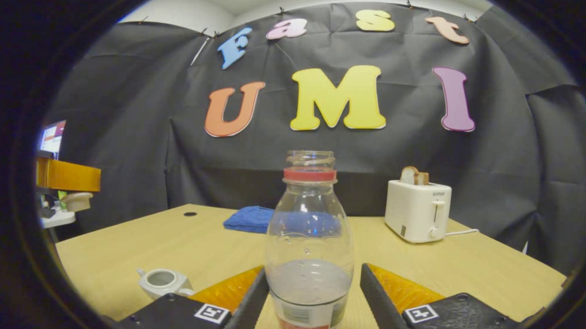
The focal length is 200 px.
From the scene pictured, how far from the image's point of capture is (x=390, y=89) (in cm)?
59.8

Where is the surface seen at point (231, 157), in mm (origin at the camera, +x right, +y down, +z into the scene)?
(-279, -38, 835)

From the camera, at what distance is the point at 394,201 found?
495 mm

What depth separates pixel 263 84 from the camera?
2.733 ft

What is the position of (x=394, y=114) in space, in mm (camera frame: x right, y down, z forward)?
(349, -213, 589)

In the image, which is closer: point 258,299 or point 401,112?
point 258,299

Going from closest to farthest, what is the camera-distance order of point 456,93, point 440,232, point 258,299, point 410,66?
point 258,299 < point 440,232 < point 456,93 < point 410,66

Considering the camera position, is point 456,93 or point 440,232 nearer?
point 440,232

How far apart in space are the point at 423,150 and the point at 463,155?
0.536 ft

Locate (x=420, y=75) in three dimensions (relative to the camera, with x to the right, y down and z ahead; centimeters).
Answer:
(46.7, -41.2, 54.1)

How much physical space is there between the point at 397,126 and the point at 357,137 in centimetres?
15.2

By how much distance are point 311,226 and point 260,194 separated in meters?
0.694

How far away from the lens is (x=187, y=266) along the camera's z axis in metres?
0.260

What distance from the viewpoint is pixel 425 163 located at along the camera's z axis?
0.538 meters

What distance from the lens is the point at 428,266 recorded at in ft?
0.809

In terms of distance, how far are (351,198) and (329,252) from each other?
59.0 cm

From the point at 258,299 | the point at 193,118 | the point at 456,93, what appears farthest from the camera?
the point at 193,118

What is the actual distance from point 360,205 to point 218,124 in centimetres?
78.0

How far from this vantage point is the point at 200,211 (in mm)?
755

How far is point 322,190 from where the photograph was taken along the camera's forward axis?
117 mm

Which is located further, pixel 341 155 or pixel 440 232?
pixel 341 155

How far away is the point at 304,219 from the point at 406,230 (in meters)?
0.424

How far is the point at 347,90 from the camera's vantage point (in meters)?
0.670
